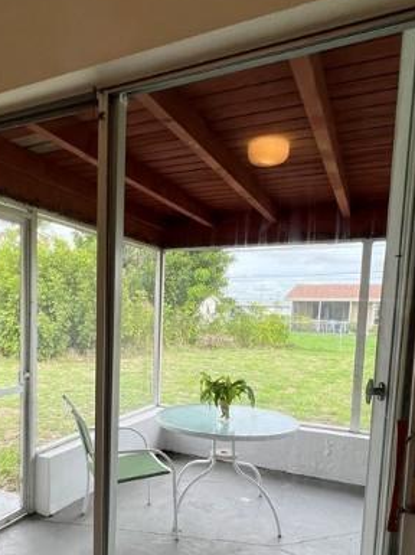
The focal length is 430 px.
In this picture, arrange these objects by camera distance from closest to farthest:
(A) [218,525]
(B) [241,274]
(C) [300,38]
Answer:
(C) [300,38]
(B) [241,274]
(A) [218,525]

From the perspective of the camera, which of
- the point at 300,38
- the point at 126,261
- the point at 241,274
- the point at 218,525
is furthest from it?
the point at 218,525

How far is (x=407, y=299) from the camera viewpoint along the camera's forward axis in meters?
1.20

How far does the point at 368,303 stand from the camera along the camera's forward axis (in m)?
1.51

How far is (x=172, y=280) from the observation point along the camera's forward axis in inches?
86.2

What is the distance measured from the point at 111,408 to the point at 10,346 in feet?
4.31

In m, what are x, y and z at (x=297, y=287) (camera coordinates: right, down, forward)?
(0.35, 0.06, 1.84)

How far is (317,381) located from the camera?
1661 mm

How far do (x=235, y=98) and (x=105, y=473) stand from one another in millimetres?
1474

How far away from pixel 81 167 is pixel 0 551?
2.12 meters

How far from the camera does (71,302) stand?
7.34 feet

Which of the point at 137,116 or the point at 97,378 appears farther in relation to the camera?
the point at 137,116

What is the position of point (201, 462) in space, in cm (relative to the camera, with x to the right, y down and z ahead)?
(-5, 113, 247)

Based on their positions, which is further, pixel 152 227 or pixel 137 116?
pixel 152 227

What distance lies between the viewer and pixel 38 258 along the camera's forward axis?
8.31ft

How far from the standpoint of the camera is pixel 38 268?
253 centimetres

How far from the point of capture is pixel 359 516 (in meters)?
1.66

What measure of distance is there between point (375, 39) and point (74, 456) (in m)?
2.58

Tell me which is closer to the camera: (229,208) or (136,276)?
(136,276)

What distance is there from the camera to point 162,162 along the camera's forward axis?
222 cm

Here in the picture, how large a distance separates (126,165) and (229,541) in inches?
80.3

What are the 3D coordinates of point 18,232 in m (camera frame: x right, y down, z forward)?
(-1.15, -0.25, 2.49)

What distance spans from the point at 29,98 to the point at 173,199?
1036 mm
